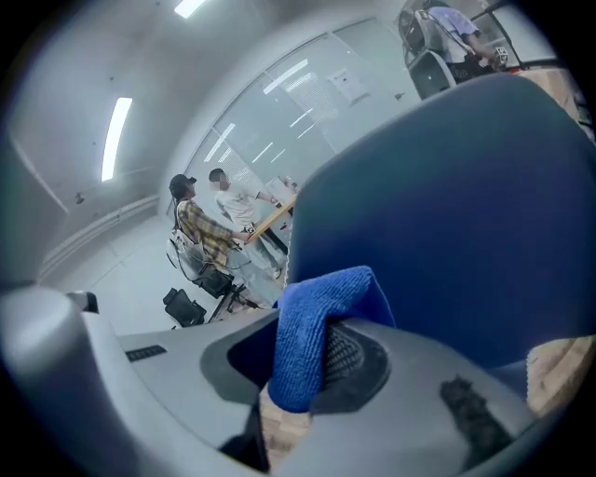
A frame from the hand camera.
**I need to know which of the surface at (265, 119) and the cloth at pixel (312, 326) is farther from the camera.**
surface at (265, 119)

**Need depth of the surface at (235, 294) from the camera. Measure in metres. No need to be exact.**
2.4

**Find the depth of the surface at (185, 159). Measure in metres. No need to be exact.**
1.8

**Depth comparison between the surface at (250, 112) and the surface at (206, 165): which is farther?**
surface at (206, 165)

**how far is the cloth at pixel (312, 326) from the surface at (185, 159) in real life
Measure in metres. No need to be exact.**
3.1

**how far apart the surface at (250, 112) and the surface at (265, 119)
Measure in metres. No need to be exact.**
0.3

